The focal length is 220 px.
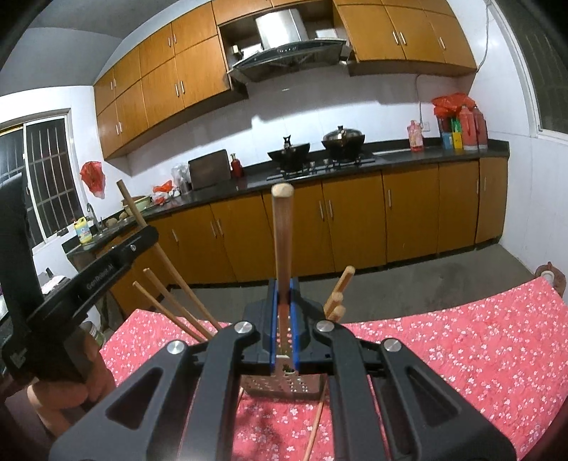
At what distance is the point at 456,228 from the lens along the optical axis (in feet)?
3.944

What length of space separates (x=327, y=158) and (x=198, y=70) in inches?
48.82

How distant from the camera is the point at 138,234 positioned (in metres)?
0.157

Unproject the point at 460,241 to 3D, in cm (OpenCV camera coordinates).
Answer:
(132.9, 7.5, 123.3)

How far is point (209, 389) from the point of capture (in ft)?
0.148

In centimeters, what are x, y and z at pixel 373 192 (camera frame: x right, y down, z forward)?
(55.1, -23.9, 123.0)

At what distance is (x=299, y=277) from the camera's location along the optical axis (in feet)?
5.195

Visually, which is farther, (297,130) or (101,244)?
(297,130)

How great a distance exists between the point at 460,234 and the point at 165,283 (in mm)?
2515

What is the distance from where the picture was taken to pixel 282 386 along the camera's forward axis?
0.828 ft

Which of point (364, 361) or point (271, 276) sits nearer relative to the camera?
point (364, 361)

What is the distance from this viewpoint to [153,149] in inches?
75.69

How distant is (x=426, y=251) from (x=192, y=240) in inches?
68.42

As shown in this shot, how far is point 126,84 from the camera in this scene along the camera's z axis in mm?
1296

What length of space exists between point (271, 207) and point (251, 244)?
1.007ft

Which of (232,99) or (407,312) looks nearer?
(407,312)

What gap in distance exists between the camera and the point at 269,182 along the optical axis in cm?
135.3
